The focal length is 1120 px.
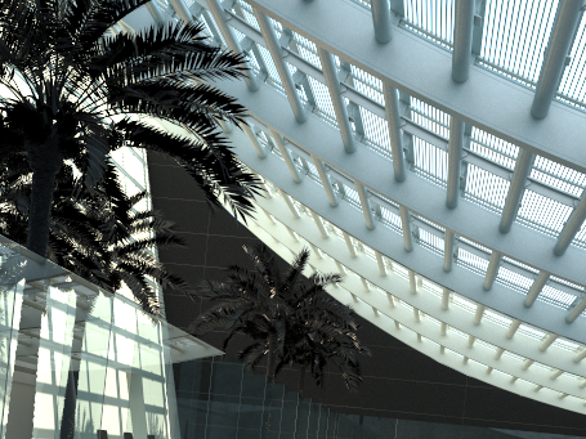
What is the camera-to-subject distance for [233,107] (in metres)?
14.2

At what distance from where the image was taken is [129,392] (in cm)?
1355

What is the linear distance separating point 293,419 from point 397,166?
12169mm

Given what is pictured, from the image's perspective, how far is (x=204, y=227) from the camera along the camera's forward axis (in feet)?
148

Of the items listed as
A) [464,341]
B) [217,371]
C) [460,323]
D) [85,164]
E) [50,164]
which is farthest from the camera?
[464,341]

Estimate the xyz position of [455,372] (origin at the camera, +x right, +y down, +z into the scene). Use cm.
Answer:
(620, 576, 4254)

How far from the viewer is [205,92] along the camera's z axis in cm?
1434

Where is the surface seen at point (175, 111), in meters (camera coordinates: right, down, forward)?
(-1.32, -1.19, 13.46)

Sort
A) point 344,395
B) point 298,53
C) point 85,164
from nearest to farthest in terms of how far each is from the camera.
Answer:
point 85,164 < point 298,53 < point 344,395

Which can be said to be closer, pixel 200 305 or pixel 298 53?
pixel 298 53

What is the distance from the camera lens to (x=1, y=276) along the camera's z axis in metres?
9.64

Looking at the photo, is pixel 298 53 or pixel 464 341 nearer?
pixel 298 53

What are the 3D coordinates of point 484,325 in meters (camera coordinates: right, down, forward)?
(5.18, 2.80, 30.23)

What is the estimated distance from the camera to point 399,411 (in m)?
42.5

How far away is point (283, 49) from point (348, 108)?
1700 mm

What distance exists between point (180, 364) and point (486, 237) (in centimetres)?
562

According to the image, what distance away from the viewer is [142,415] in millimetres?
14162

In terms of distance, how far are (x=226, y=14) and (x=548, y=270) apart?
6.40 metres

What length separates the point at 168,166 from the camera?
45.7m

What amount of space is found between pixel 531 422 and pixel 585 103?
31.0m

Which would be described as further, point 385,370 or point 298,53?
point 385,370

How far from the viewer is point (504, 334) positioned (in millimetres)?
30113

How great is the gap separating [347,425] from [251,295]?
12.2 m
